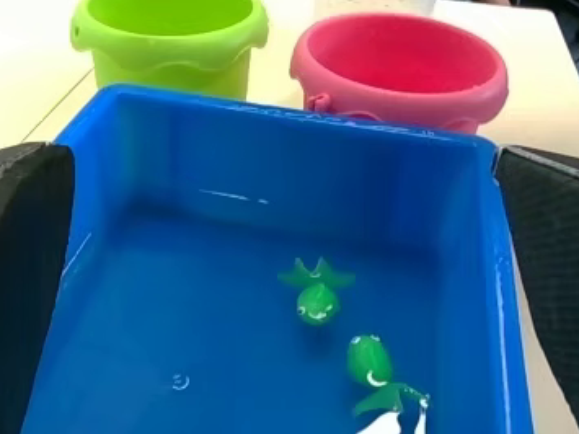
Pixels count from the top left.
Which object has the greater depth, the surface at (0, 219) or the surface at (152, 139)? The surface at (152, 139).
depth of the surface at (49, 289) 8.4cm.
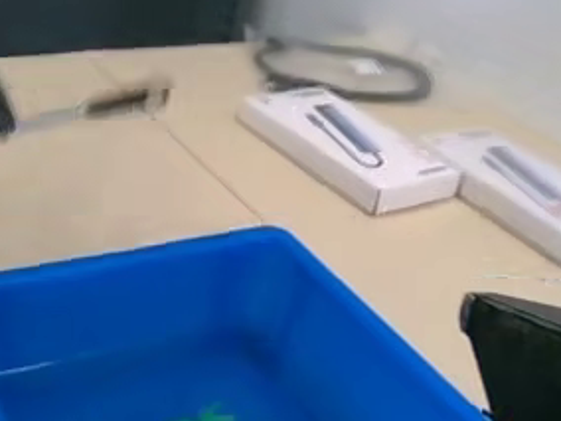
Which object has the greater depth, the surface at (320, 117) or the surface at (8, 346)? The surface at (320, 117).
depth of the surface at (550, 275) 61.6cm.
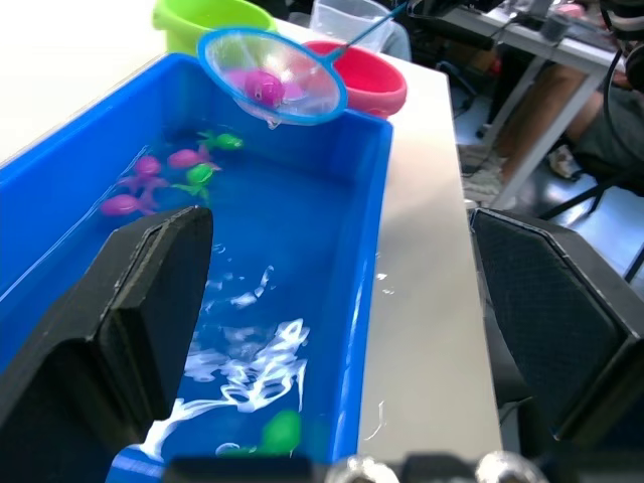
Which object has the greater depth, the surface at (522, 36) or the surface at (509, 286)? The surface at (522, 36).
depth of the surface at (352, 254) 21.8cm.
